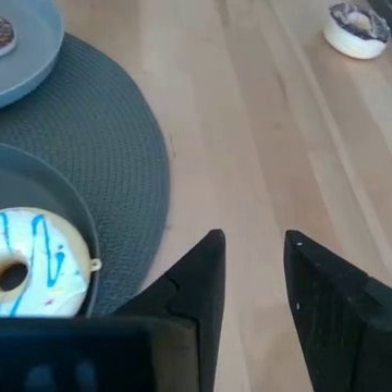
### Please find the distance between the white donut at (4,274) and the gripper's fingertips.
It measures 167 mm.

